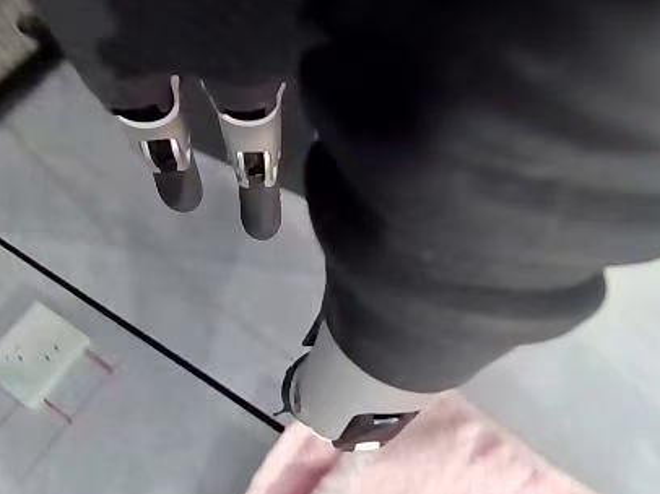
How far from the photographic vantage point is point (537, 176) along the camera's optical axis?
0.225 feet

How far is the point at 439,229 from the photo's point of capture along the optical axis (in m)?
0.08

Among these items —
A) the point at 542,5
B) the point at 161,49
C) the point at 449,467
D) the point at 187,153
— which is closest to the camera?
the point at 542,5

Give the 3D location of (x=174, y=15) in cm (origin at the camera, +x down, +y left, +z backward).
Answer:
(-3.3, 2.3, -7.4)

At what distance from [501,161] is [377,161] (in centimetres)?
1.7

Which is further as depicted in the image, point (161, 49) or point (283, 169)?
point (283, 169)

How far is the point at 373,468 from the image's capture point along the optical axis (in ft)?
1.02

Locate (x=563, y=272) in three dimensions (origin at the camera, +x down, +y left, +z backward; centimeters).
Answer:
(0.5, -4.0, -8.5)

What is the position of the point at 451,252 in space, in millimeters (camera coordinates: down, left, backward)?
(1, -20, -81)

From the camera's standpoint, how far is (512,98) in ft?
0.20

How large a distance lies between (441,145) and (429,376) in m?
0.07

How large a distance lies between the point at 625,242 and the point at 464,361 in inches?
1.80

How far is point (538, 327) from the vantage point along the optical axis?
0.10 metres

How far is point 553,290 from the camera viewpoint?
0.296 ft

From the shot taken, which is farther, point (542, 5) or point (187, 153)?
point (187, 153)

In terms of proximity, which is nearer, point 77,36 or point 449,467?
point 77,36

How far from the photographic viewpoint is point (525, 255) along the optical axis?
0.260 ft

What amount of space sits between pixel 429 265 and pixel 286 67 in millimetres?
40

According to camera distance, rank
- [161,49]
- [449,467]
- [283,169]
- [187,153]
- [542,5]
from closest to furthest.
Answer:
[542,5] → [161,49] → [187,153] → [449,467] → [283,169]

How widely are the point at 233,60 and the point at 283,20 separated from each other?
0.01 meters

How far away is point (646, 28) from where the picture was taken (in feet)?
0.18

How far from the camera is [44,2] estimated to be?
7.7 centimetres
